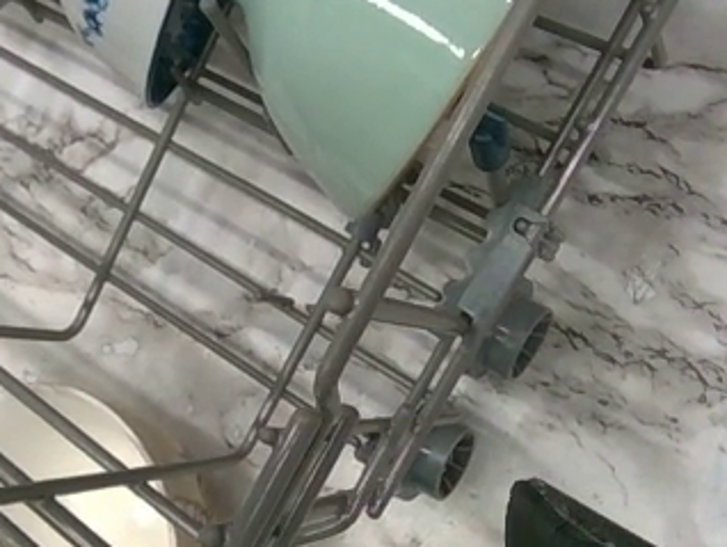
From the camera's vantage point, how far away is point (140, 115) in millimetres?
382

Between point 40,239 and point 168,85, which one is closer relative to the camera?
point 168,85

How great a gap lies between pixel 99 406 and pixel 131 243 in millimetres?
97

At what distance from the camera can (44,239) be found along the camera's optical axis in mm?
370

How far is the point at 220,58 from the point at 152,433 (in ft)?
0.492

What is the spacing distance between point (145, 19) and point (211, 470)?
0.532ft

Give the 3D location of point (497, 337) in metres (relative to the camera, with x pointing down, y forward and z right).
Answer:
(0.021, 0.287, 0.041)

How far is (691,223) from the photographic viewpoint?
29.8cm

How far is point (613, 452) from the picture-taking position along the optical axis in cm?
29.6

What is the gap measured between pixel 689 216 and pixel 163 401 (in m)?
0.207

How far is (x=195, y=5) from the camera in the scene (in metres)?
0.248

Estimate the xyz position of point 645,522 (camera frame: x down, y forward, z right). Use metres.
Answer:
(0.080, 0.290, 0.091)

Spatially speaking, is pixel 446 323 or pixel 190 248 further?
pixel 190 248

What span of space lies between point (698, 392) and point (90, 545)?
0.192 meters

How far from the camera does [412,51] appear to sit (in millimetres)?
201

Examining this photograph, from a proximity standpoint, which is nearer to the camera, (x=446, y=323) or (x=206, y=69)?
(x=446, y=323)

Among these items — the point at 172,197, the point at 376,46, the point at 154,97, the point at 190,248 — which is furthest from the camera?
the point at 172,197

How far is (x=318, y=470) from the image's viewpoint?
0.186 meters

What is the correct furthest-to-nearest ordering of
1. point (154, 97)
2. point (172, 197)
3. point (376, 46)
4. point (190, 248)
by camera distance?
1. point (172, 197)
2. point (190, 248)
3. point (154, 97)
4. point (376, 46)

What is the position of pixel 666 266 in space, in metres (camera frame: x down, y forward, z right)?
(-0.001, 0.298, 0.096)

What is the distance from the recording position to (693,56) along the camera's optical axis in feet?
0.999

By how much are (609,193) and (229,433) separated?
0.165m

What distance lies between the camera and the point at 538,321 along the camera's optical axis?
28.4 cm
